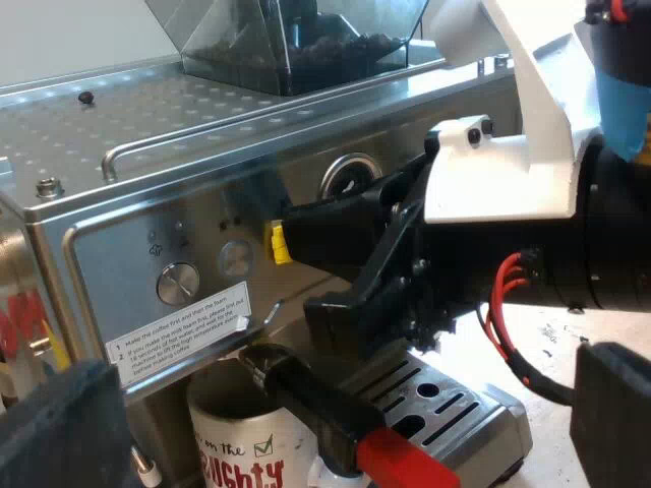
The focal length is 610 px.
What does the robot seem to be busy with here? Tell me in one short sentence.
It seems to be making coffee with an espresso machine.
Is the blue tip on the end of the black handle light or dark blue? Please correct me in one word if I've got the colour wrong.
Red
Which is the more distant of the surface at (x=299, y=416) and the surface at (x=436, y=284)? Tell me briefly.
The surface at (x=299, y=416) lies farther out.
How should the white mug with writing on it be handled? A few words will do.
Grip gently and keep it upright
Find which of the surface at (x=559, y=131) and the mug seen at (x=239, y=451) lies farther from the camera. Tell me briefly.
I'd go with the mug seen at (x=239, y=451).
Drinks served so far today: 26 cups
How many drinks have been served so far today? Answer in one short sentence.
So far today, 26 cups have been served.
